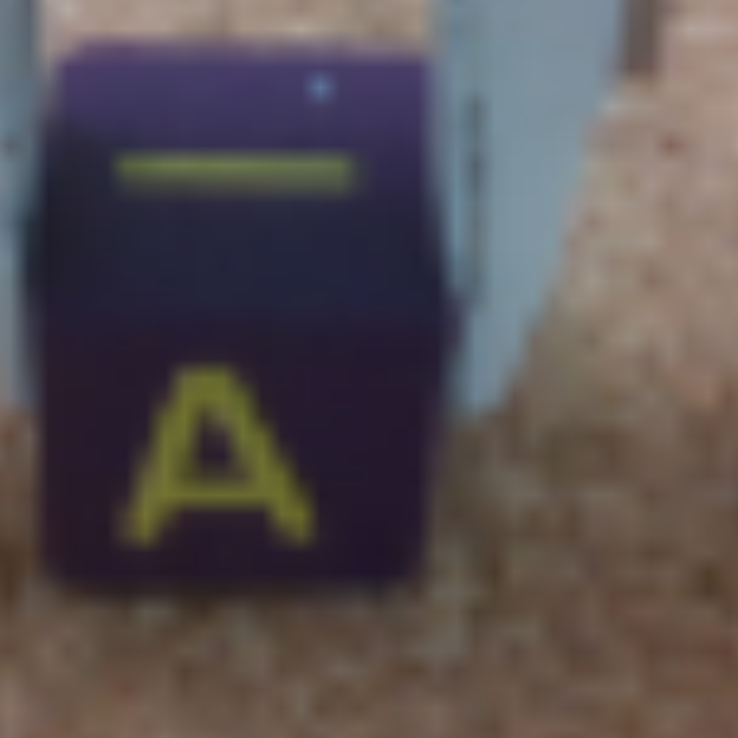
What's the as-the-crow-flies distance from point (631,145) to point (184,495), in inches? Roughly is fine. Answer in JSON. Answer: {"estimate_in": 3}
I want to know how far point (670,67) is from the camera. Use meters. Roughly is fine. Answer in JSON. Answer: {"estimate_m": 0.24}
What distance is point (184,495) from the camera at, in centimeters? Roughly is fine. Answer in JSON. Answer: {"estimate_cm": 18}
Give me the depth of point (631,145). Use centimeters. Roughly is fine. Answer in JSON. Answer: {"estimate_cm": 23}
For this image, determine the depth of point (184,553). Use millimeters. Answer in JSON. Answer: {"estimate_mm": 189}
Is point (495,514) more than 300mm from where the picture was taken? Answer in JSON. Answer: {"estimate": false}
